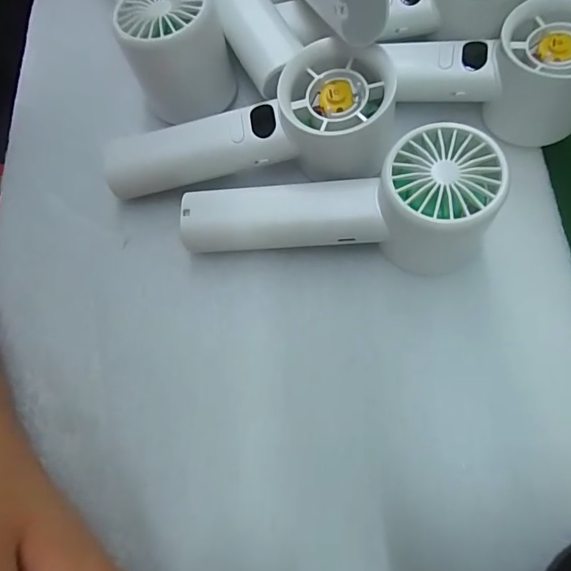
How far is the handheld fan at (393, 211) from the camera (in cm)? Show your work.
Opposite edges: (187, 248), (505, 156)
Actual span ~ 17.5 cm
Span in the image = sqrt((505 - 187)**2 + (248 - 156)**2) = 331 px
Focal length ~ 430 px
Distance from the camera = focal length * actual span / span in the image = 430 * 17.5 / 331 = 22.7 cm
